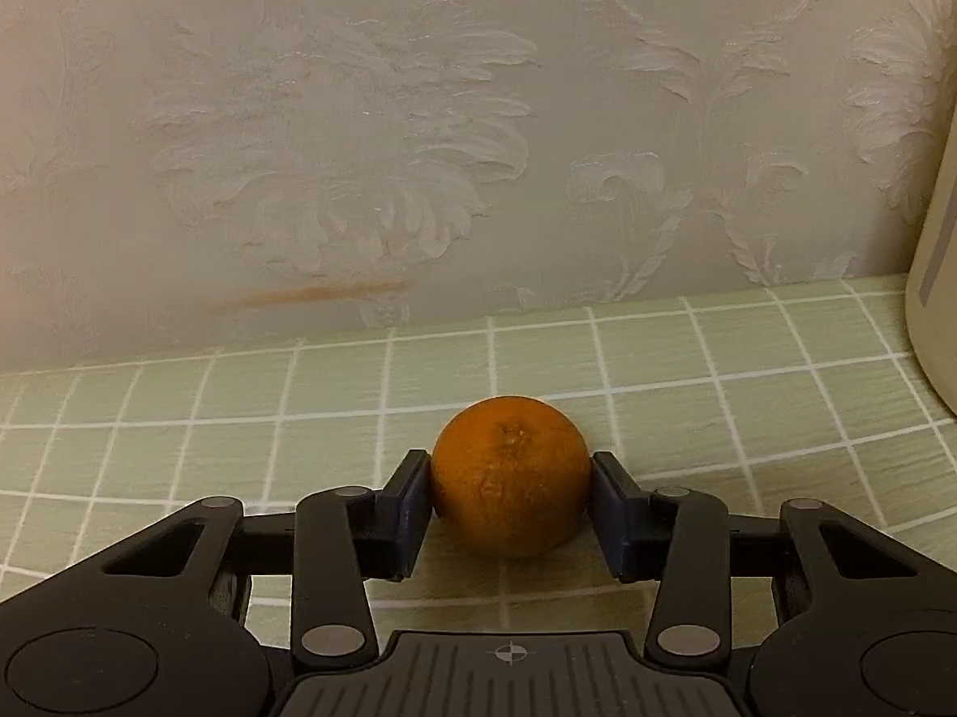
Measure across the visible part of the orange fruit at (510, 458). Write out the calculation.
Real size ≈ 3.6 cm
Opposite edges: (510, 396), (510, 557)
Size in the image = 557 − 396 = 161 px
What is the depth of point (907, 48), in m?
0.184
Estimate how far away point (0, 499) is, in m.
0.179
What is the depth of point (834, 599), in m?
0.060
